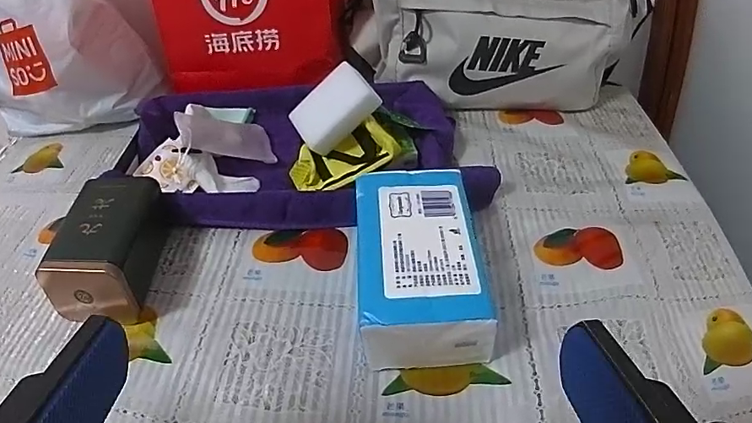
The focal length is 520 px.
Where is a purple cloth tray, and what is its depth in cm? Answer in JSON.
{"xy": [280, 206], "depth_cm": 45.9}
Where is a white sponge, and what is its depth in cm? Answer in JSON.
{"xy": [341, 100], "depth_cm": 48.9}
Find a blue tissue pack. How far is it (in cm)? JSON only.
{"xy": [425, 306], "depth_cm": 32.2}
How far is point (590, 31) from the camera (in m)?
0.569
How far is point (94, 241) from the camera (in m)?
0.378
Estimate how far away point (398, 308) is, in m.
0.322
